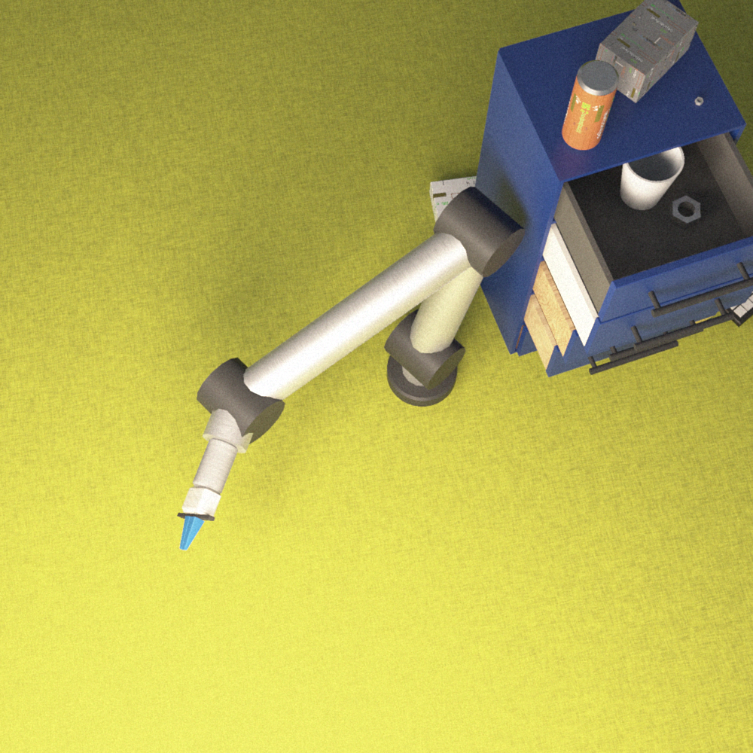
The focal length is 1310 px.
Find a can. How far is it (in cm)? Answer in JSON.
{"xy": [589, 105], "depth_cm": 165.4}
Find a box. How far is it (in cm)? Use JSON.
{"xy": [647, 45], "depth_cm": 174.5}
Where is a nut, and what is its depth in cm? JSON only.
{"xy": [687, 205], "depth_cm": 184.0}
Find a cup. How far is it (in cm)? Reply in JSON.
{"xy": [650, 169], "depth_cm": 184.9}
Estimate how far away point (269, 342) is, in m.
2.268
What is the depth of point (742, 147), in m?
2.437
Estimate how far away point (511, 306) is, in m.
2.160
